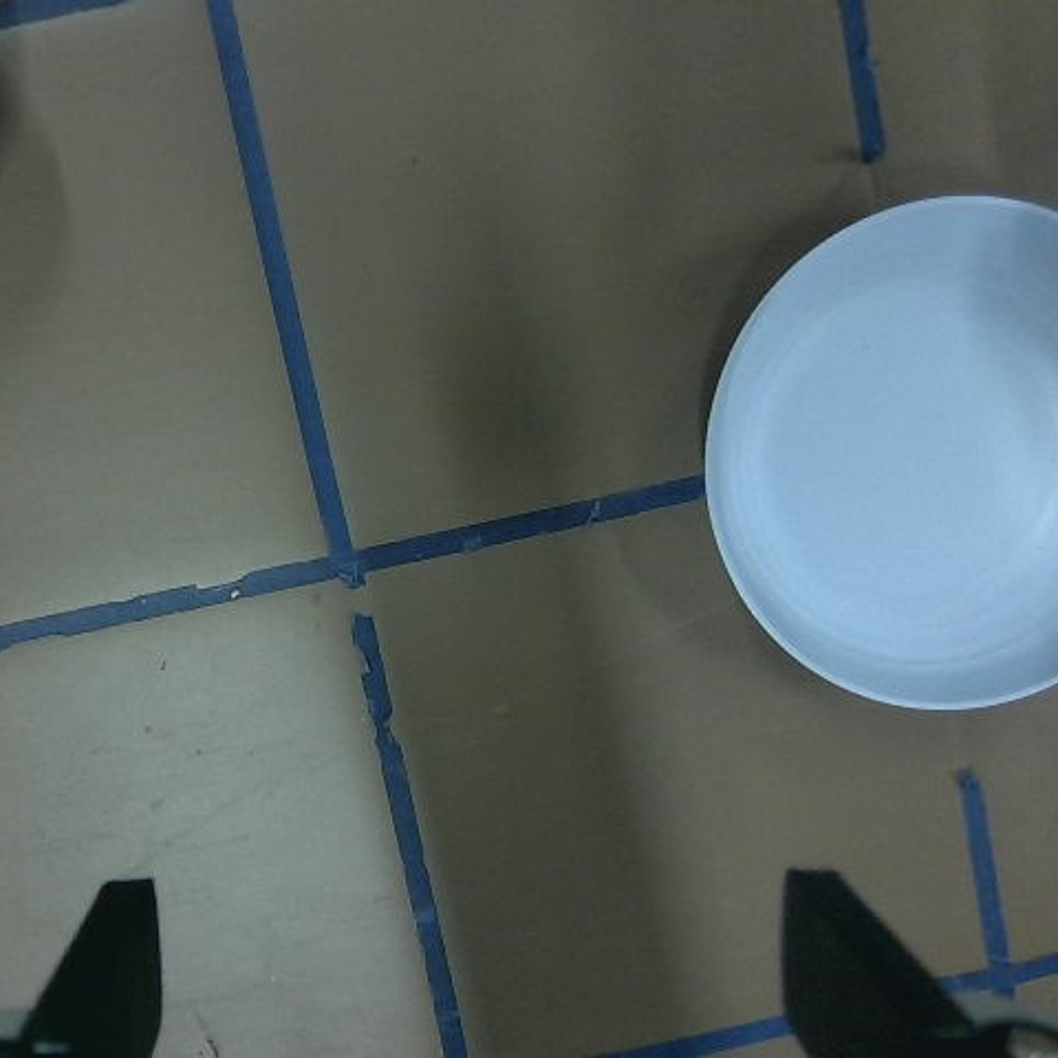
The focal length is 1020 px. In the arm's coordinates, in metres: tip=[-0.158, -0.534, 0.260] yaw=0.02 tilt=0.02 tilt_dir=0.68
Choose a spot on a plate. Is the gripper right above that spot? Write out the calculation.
Plate: pixel (907, 441)
Spot straight below the gripper: (402, 605)
Offset right in the picture ≈ 0.208 m
Offset up in the picture ≈ 0.069 m
Picture right, in the arm's axes = (cos(yaw), sin(yaw)) = (cos(0.02), sin(0.02)) = (1.000, 0.020)
Picture up, in the arm's axes = (-sin(yaw), cos(yaw)) = (-0.020, 1.000)
Move = offset right · picture right + offset up · picture up = 0.208 · (1.000, 0.020) + 0.069 · (-0.020, 1.000) = (0.207, 0.073) m
Goal = tip + move = (-0.158, -0.534) + (0.207, 0.073) = (0.049, -0.461) m
Length of the move = √(0.207² + 0.073²) = 0.219 m
Lined up (within 0.02 m)? 0.219 ≥ 0.02, so no
